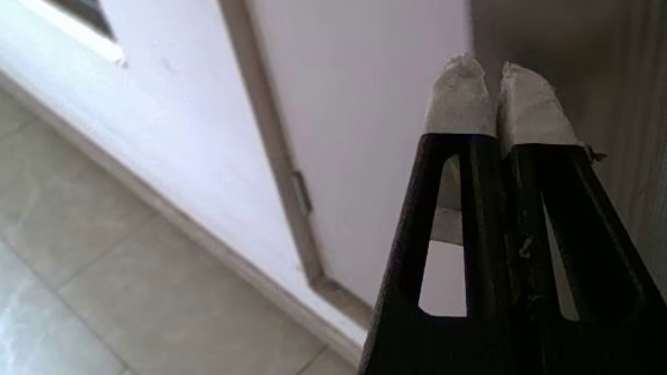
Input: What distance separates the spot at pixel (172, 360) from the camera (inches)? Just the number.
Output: 65.6
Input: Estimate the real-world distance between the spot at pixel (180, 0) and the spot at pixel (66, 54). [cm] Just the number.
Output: 71.9
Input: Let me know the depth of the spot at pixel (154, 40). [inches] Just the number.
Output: 50.3
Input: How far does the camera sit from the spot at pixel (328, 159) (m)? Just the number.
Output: 1.147
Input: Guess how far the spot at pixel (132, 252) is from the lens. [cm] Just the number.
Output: 188.0
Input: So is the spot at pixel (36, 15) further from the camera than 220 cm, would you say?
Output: No.
